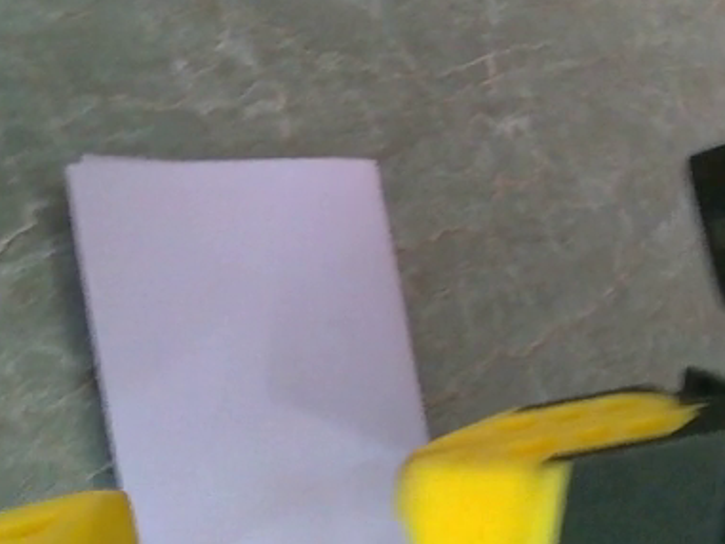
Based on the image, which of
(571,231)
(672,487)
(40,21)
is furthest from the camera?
(571,231)

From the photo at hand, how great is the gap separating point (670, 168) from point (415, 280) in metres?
0.237

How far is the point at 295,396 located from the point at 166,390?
0.040 m

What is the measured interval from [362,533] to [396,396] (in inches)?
1.76

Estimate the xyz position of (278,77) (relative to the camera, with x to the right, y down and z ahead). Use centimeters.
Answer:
(-2.7, -6.4, 24.7)

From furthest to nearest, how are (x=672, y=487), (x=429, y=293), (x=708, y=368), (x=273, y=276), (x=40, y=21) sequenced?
(x=708, y=368), (x=429, y=293), (x=273, y=276), (x=40, y=21), (x=672, y=487)

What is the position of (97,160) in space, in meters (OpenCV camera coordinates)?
(-0.068, -0.029, 0.197)

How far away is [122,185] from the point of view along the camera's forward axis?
0.201 m

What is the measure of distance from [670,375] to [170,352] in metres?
0.270

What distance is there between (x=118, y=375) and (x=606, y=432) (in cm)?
11.7

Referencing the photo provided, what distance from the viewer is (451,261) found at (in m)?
0.281

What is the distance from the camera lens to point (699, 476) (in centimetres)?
13.4

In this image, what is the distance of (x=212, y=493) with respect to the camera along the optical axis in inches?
7.88

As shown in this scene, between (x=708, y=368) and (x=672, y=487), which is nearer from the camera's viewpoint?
(x=672, y=487)

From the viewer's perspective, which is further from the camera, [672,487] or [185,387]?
[185,387]

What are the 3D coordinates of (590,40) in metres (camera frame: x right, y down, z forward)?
(0.125, -0.126, 0.396)

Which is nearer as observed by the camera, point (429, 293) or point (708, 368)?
point (429, 293)

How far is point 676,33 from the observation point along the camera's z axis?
1.578 feet

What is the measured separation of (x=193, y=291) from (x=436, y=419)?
3.86 inches

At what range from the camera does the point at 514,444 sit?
156 mm

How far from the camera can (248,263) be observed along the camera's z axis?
0.730ft

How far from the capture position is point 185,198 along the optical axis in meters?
0.212

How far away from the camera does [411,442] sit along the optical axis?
24.8 cm
